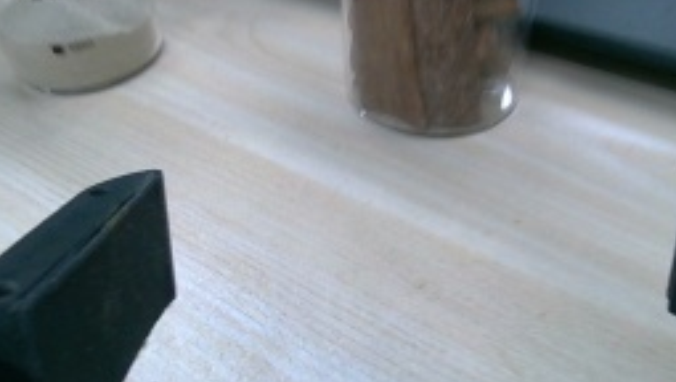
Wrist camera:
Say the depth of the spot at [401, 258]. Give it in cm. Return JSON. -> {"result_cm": 15.6}
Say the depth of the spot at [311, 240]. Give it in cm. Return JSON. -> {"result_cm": 16.3}
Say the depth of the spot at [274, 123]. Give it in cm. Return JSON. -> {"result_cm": 20.1}
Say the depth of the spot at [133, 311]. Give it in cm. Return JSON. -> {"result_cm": 8.3}
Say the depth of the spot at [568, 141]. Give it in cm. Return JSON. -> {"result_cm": 18.7}
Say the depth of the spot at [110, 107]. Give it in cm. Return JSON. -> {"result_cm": 21.3}
